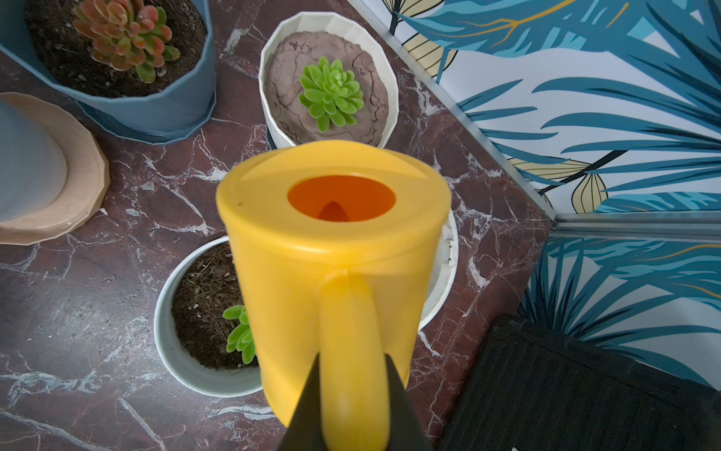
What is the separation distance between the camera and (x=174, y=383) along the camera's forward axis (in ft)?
0.994

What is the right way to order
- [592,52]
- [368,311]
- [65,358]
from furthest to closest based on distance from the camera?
[592,52] → [65,358] → [368,311]

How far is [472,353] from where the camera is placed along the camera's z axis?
0.466m

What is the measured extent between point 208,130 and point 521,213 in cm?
56.1

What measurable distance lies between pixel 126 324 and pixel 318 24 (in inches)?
14.41

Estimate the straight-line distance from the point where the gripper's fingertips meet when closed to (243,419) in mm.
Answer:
335

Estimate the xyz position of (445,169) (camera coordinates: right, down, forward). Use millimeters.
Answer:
(159, -85, 442)

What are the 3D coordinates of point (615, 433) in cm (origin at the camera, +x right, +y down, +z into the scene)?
(29.2, 22.1, 28.3)

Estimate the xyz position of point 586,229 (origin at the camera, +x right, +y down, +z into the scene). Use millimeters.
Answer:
(485, 15, 528)

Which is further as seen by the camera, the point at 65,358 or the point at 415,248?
the point at 65,358

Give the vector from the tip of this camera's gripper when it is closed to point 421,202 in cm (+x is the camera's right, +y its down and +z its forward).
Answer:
(2.5, -5.8, 0.1)

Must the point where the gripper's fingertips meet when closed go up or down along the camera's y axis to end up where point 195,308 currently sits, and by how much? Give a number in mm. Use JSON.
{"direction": "down", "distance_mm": 23}

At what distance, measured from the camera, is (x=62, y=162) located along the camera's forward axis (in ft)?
0.828

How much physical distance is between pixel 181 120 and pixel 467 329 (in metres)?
0.517

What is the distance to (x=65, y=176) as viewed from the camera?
0.844ft

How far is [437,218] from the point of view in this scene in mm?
89

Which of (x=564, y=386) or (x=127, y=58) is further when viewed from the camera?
(x=564, y=386)

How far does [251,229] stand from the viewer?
72mm

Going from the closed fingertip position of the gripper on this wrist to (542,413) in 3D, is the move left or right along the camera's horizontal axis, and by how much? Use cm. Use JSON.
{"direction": "right", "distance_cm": 4.7}

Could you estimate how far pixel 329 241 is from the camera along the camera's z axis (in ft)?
0.226

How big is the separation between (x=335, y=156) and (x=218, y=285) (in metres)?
0.185

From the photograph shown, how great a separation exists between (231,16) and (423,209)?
37.8 cm

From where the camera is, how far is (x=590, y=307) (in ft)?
1.531

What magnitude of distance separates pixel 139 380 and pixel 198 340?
14.0 centimetres

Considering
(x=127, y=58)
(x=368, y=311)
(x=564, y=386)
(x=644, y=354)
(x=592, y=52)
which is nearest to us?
(x=368, y=311)

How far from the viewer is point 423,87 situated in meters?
0.423
